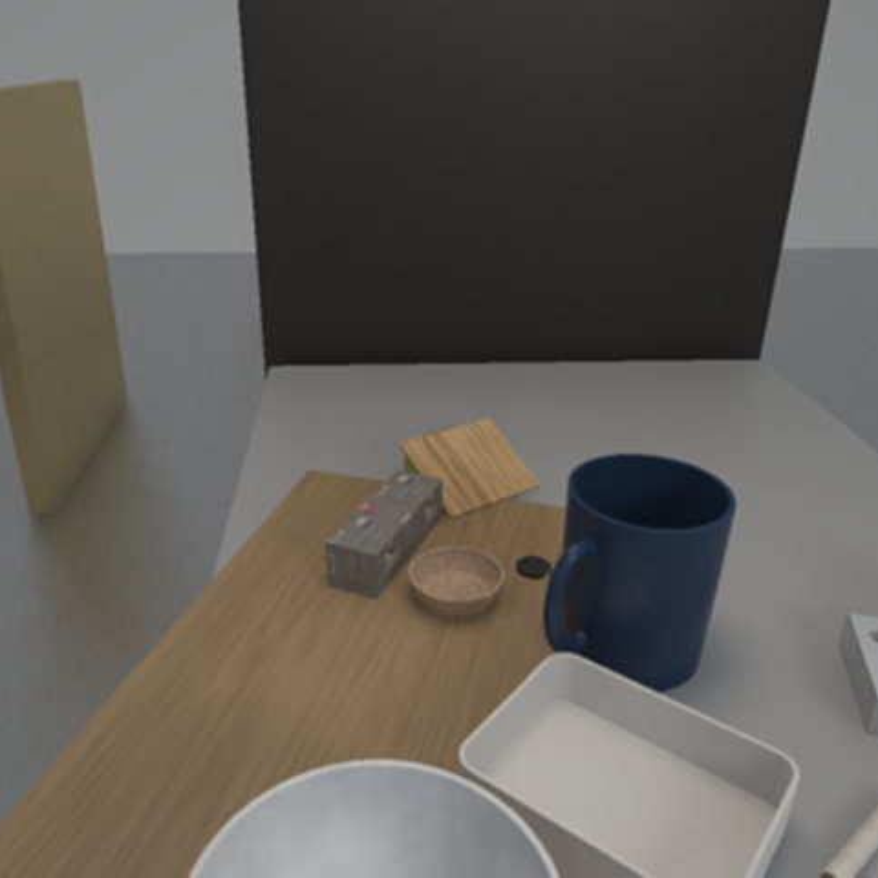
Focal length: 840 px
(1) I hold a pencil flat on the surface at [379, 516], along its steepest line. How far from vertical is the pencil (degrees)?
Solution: 90
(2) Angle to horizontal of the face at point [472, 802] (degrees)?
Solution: 82
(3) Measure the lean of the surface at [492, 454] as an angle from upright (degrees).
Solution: 63
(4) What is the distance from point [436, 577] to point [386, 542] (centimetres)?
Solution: 4.9
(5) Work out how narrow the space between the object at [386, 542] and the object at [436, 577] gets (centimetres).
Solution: 1.6
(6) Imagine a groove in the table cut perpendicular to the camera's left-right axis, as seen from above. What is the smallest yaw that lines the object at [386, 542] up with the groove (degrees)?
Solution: 22
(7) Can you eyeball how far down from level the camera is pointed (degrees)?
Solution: 25
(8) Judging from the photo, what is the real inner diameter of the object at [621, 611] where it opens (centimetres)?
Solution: 9.1
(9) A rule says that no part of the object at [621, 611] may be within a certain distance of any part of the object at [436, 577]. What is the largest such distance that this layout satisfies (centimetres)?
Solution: 4.2
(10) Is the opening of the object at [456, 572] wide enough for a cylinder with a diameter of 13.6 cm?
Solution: no
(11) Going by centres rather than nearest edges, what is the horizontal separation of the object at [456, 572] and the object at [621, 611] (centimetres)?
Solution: 12.3
